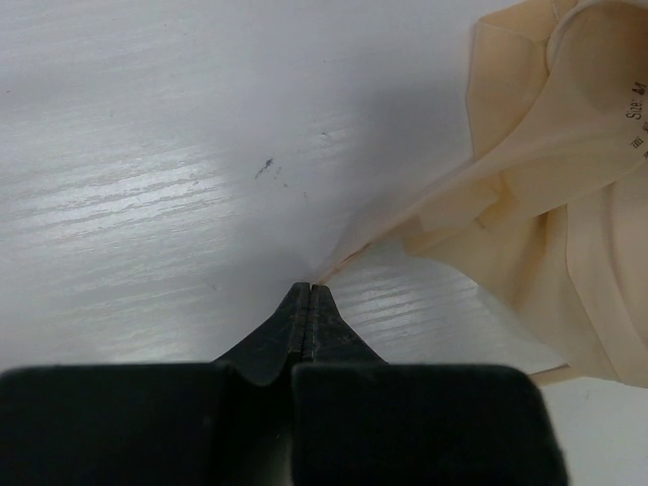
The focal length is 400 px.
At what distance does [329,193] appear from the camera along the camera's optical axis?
0.142 m

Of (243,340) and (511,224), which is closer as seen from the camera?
(243,340)

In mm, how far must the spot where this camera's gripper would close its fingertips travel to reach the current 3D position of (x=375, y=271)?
25

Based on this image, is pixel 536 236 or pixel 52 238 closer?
pixel 52 238

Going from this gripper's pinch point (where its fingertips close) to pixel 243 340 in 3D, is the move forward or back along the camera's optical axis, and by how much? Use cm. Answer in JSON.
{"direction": "back", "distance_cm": 5.8}

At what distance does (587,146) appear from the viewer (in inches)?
5.43

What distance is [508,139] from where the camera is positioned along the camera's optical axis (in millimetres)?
145

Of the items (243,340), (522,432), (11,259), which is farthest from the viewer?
(11,259)

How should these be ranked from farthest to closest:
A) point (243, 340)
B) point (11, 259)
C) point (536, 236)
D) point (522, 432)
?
point (536, 236) > point (11, 259) > point (243, 340) > point (522, 432)

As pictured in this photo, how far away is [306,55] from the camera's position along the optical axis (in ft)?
0.435

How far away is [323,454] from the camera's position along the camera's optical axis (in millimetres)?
30

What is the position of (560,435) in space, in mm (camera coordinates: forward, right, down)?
(178, 106, 85)

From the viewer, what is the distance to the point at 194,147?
0.436 ft

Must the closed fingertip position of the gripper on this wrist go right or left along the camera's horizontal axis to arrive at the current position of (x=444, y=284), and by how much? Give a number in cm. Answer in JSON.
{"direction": "right", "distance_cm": 5.2}

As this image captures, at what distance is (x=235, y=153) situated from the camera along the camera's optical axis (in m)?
0.135

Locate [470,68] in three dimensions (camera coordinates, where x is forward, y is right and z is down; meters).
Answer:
(0.141, 0.052, -0.065)

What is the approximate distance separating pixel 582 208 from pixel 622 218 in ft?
0.048

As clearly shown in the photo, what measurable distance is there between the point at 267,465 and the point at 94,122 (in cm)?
11.9

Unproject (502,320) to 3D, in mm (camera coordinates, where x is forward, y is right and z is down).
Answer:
(163, 73, 30)

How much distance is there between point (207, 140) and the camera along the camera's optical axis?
13.3cm

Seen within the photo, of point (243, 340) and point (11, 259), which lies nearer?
point (243, 340)

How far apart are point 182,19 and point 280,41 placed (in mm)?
31

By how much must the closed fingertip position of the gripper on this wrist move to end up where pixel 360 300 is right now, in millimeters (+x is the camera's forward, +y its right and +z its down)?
(2, 19, 3)

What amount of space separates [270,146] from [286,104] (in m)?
0.015

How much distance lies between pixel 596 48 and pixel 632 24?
0.012 metres

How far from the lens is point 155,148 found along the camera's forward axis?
0.430 ft

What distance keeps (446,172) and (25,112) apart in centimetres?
14.2
